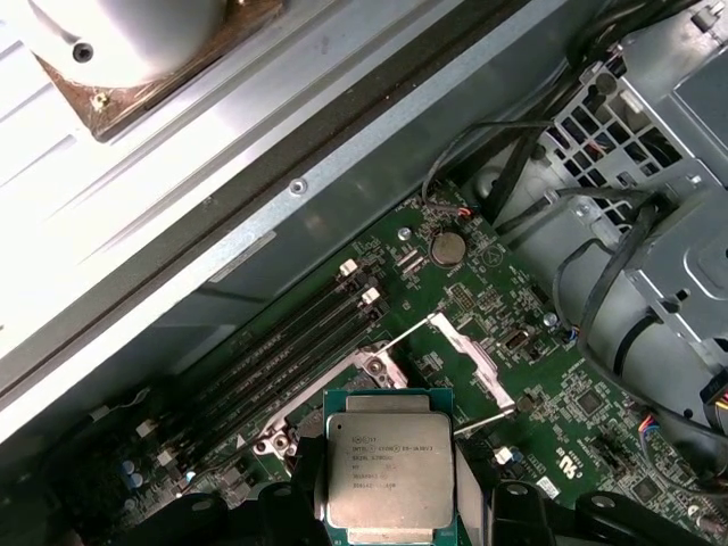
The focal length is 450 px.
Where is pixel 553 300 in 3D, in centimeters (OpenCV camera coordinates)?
(11.3, 1.3, 26.8)

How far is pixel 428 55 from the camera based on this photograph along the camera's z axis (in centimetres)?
12.8

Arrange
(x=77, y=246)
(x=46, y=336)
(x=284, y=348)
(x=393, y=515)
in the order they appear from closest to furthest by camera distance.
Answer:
1. (x=46, y=336)
2. (x=393, y=515)
3. (x=284, y=348)
4. (x=77, y=246)

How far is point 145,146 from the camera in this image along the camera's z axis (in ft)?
1.00

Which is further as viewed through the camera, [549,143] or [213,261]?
[549,143]

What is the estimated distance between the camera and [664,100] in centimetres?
19.5

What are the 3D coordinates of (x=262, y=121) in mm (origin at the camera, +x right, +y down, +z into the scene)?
(-69, -107, 303)

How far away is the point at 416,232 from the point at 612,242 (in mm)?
126

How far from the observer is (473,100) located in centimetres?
19.8

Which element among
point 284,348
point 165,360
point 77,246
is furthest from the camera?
point 77,246

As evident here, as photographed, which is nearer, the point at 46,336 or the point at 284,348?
the point at 46,336

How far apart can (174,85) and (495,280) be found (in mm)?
250

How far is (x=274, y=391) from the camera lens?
10.56 inches

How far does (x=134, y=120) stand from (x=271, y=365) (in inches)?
7.64

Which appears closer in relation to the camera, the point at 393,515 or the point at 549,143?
the point at 393,515

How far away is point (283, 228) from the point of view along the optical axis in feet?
0.57

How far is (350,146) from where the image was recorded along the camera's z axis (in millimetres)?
128

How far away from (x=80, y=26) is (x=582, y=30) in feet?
0.92

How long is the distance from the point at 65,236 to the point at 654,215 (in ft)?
1.14

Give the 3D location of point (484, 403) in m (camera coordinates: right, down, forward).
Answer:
(0.071, 0.073, 0.265)

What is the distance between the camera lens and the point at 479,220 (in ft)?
0.90

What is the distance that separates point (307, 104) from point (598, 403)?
10.34 inches

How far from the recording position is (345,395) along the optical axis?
0.15 m
